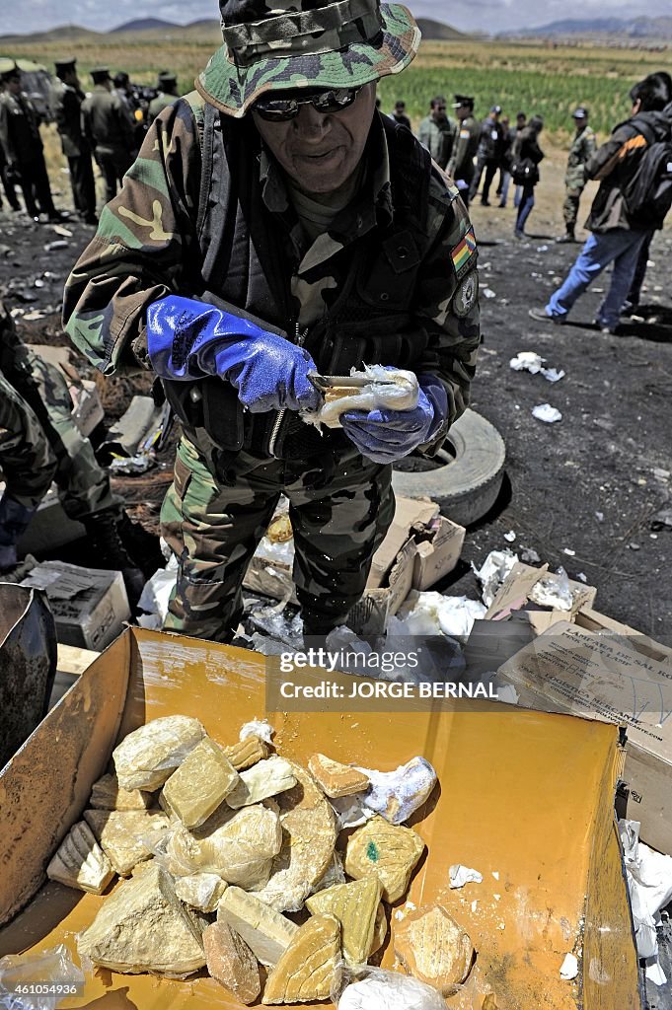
Query: How far away from the viewer does the black sunglasses located at (313,99) sit? In centimetres, please. Reply in plain English.
Result: Roughly 98.0 centimeters from the viewpoint.
Query: The black boot located at (112,551) or the blue rubber glove located at (229,353), farther from camera? Reply in plain English.
Result: The black boot sits farther back.
Query: Where along the depth axis is the camouflage trousers located at (246,514), counting from the camera? In centimetres, please. Reply in plain English.
Result: 134.5 centimeters or so.
